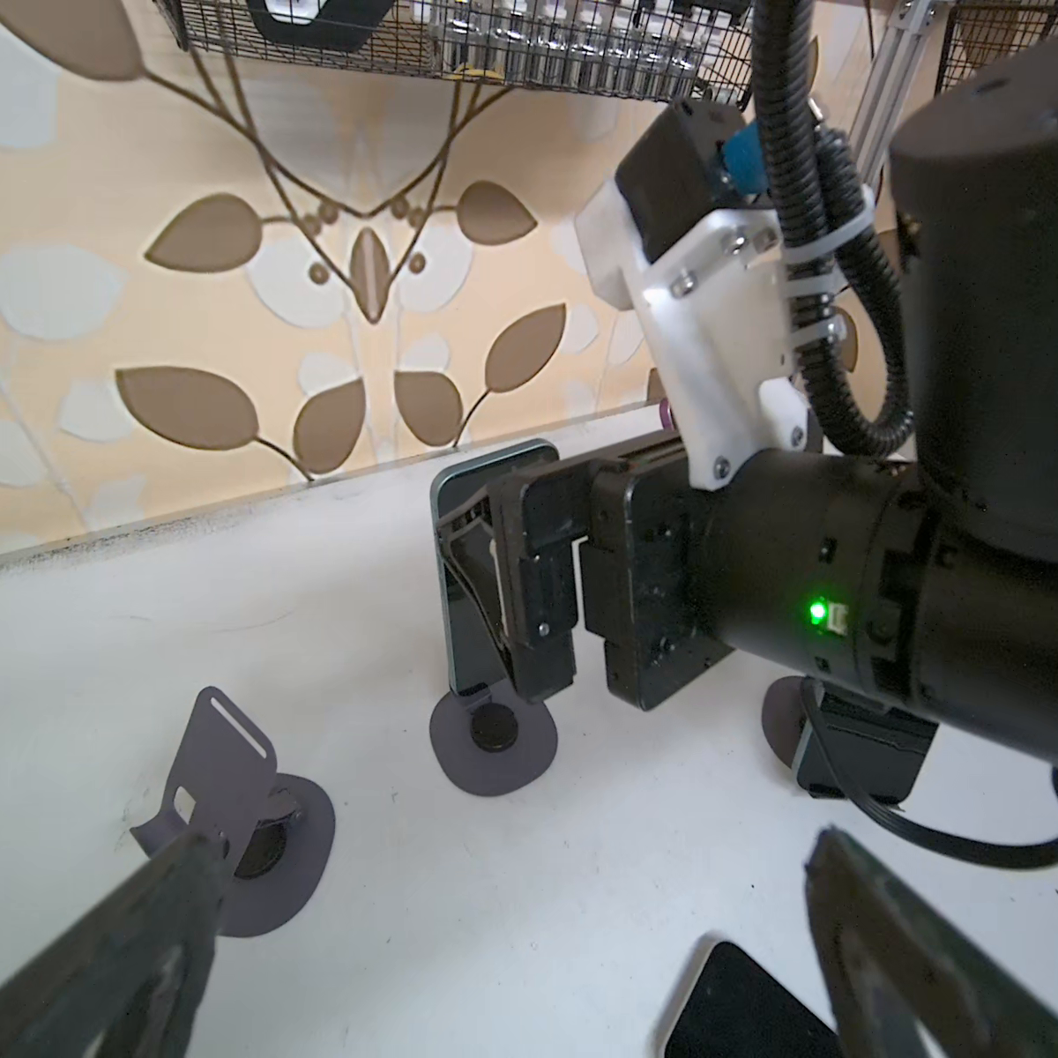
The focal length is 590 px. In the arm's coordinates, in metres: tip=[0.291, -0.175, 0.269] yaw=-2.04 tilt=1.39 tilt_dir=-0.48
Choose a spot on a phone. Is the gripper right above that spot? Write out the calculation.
Phone: at (744, 1019)
Going straight down, the gripper lands: below the picture
Gap right in the picture ~ 0.134 m
Gap up in the picture ~ 0.049 m
Picture right, in the arm's axes = (cos(yaw), sin(yaw)) = (cos(-2.04), sin(-2.04)) = (-0.452, -0.892)
Picture up, in the arm's axes = (-sin(yaw), cos(yaw)) = (0.892, -0.452)
Move = gap right * picture right + gap up * picture up = 0.134 * (-0.452, -0.892) + 0.049 * (0.892, -0.452) = (-0.017, -0.142) m
Goal = tip + move = (0.291, -0.175) + (-0.017, -0.142) = (0.274, -0.317) m
Length of the move = sqrt((-0.017)**2 + (-0.142)**2) = 0.143 m
Lined up (within 0.02 m)? 0.143 >= 0.02, so no
